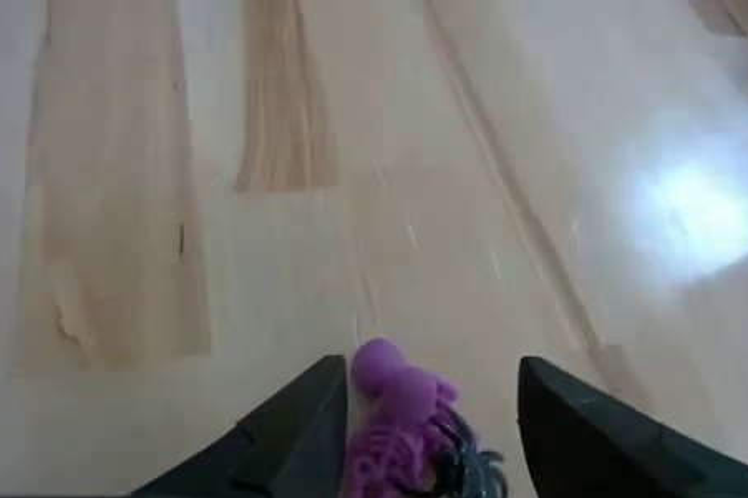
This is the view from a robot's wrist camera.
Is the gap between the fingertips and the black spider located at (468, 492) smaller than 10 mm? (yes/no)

No

